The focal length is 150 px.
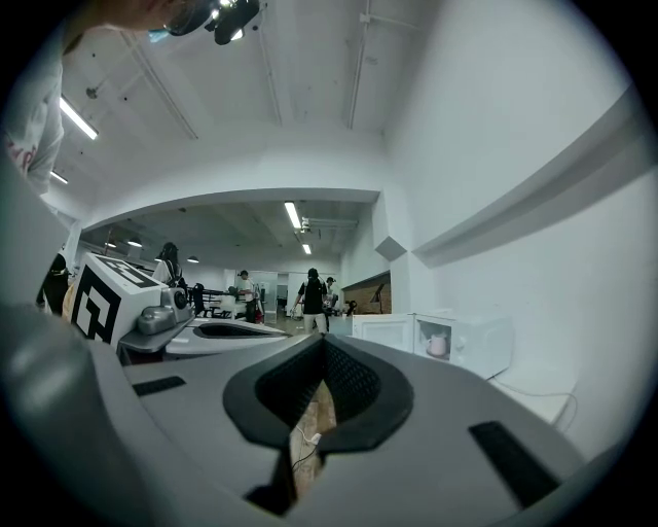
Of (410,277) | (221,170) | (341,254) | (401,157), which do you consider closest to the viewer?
(410,277)

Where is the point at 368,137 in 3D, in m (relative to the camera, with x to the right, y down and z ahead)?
(0.523, -1.544, 1.670)

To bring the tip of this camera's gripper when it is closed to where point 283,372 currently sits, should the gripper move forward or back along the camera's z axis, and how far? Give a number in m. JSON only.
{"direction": "back", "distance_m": 0.041}

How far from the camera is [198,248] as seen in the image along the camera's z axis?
5186 mm

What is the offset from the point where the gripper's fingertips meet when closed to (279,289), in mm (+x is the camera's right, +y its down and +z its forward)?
(-1752, 1103, 5303)

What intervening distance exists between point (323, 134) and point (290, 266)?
14.342 feet

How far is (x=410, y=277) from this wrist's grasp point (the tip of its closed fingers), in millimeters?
1259

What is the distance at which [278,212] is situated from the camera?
4.088 metres

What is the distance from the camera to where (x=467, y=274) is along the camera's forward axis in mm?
770

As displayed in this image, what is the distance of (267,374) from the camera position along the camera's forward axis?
0.186ft

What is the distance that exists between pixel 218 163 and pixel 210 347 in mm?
2318

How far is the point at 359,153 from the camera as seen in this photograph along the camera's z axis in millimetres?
1591

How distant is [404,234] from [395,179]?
0.660 m

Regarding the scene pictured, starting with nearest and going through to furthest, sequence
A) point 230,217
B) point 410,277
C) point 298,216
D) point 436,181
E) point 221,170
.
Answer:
point 436,181 < point 410,277 < point 221,170 < point 298,216 < point 230,217

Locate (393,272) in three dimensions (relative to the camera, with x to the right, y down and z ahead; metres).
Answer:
(0.670, 0.148, 1.516)

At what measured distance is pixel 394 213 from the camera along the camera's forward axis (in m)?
1.311

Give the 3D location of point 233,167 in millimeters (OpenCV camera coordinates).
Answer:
(-1111, -1071, 1523)

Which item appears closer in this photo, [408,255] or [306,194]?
[408,255]

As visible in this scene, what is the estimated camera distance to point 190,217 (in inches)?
154.67

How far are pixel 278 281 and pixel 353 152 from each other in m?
4.882

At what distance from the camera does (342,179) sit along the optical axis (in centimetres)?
149.3

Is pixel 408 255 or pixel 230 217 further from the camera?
pixel 230 217

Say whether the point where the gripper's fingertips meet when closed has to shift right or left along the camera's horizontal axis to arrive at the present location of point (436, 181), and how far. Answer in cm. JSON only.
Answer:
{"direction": "right", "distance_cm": 72.5}

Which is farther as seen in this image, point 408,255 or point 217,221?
point 217,221

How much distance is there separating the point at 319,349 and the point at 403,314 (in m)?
0.877

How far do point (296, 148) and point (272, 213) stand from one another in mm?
2791

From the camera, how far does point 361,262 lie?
3188 mm
